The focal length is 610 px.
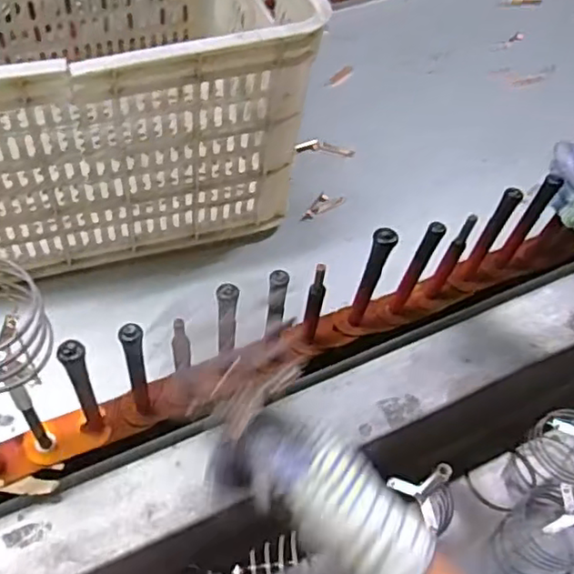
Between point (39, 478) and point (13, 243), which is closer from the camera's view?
point (39, 478)

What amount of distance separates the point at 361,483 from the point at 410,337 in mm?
338

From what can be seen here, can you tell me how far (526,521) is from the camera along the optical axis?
0.76 metres

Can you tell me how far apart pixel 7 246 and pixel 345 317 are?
399 mm

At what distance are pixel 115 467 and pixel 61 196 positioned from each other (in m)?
0.30

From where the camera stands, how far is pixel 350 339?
70.2 centimetres

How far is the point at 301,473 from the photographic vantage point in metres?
0.40

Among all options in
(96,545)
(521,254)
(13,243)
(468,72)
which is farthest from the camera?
(468,72)

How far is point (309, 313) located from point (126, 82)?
0.29m

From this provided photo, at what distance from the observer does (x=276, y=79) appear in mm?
635

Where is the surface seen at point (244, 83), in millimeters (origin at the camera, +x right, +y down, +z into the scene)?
(-46, -203, 622)

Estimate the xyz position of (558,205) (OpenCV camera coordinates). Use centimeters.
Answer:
(29.2, -8.8, 72.0)

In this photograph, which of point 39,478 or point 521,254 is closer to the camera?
point 39,478

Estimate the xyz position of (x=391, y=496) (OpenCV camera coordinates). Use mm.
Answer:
(68, 140, 409)

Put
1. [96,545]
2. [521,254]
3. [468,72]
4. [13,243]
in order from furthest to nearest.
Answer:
1. [468,72]
2. [521,254]
3. [13,243]
4. [96,545]

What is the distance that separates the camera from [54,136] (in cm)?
59.0

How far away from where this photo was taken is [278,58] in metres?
0.61

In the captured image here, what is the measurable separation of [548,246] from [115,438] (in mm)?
551

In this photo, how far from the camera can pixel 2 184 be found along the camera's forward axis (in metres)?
0.60

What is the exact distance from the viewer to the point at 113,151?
2.045 feet

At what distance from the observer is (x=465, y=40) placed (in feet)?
3.73

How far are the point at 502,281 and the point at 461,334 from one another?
83 mm

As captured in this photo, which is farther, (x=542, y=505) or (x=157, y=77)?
(x=542, y=505)
